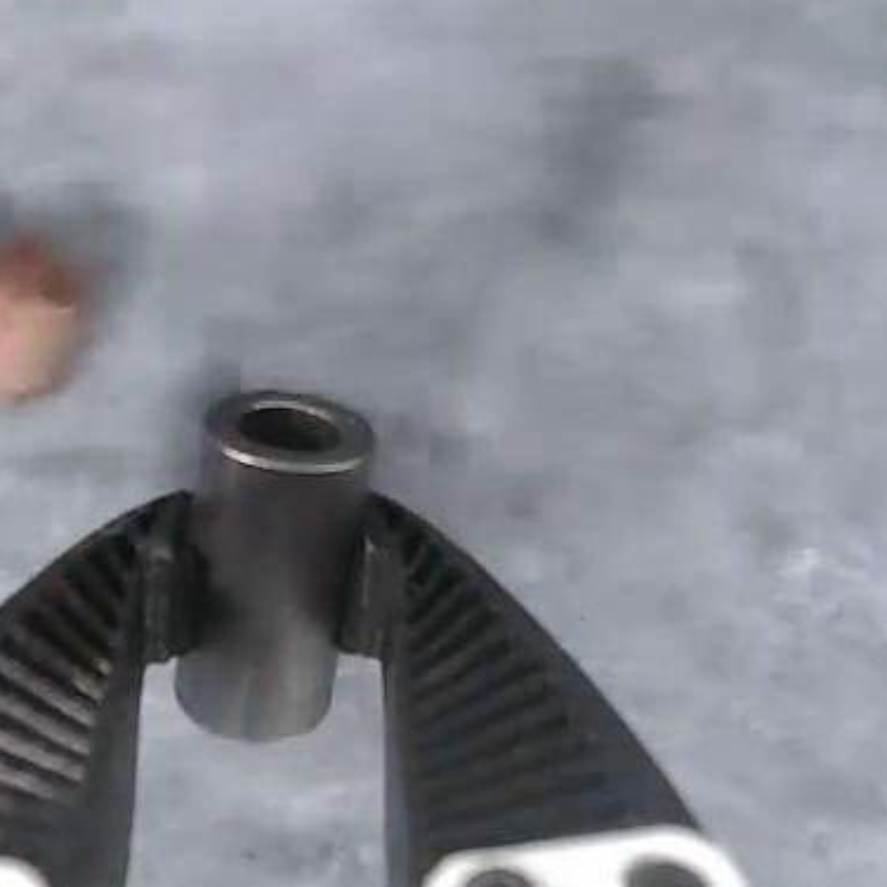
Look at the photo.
[request] What gripper opening do I need for the upright sleeve at (281, 475)?
[reply] 1.6cm
[request] Give me the longest visible dimension of the upright sleeve at (281, 475).
[reply] 3.9cm
[request] What is the depth value of the upright sleeve at (281, 475)?
[reply] 10.7cm
